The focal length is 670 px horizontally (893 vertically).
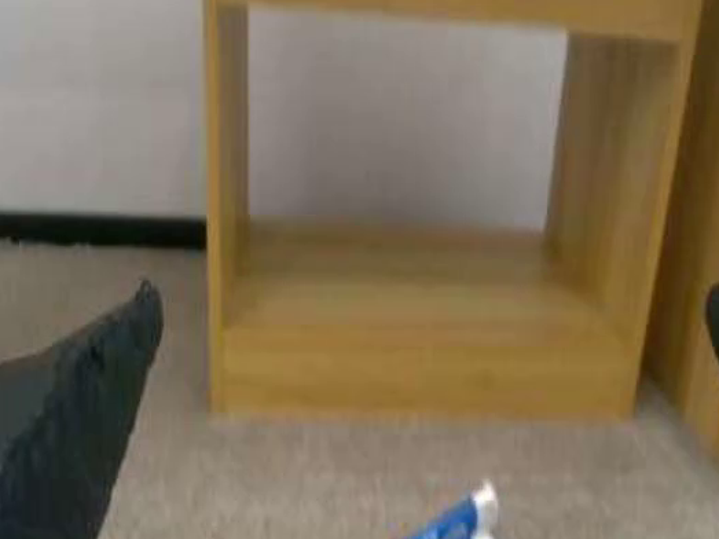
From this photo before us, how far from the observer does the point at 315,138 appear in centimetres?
126.7

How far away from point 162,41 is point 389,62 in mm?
408

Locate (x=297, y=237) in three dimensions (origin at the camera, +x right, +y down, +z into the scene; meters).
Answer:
(-0.101, -0.039, 1.108)

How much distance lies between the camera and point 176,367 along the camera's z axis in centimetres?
94.8

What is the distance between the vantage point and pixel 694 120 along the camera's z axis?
0.896m

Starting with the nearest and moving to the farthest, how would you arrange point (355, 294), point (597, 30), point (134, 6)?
point (597, 30), point (355, 294), point (134, 6)

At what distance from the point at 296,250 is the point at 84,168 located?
463mm

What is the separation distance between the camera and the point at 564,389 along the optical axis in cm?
87.8

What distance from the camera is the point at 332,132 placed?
49.84 inches

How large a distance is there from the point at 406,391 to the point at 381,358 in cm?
4.9

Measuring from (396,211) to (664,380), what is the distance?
564 millimetres

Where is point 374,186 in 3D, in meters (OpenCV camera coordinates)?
(0.031, -0.120, 1.298)

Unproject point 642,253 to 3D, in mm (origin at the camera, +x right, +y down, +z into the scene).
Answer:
(366, -15, 844)

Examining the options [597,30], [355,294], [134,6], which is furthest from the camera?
[134,6]

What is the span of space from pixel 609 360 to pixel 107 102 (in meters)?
0.922

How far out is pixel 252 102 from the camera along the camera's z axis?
124.5 cm

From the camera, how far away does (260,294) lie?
36.48 inches

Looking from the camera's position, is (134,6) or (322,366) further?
(134,6)

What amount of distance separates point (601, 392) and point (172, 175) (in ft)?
2.678

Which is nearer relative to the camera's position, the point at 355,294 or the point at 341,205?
the point at 355,294

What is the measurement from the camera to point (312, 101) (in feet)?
4.098

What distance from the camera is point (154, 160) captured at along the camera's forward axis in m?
1.252
